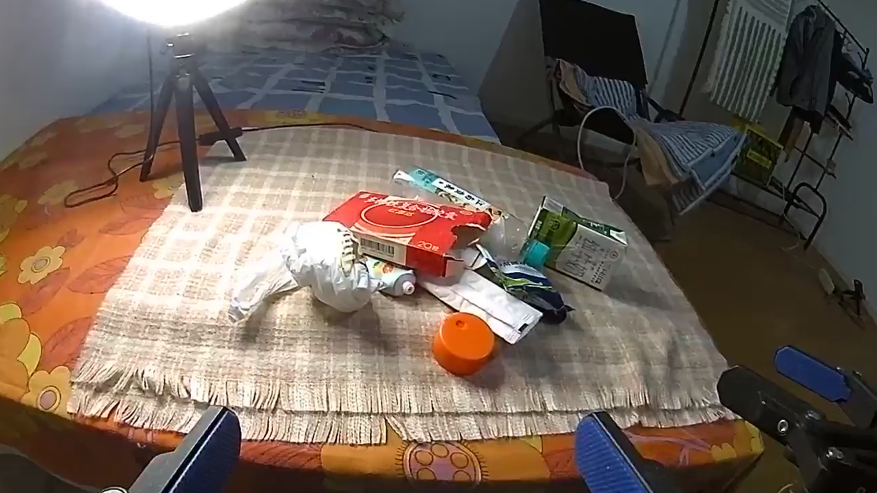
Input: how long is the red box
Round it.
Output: 14 centimeters
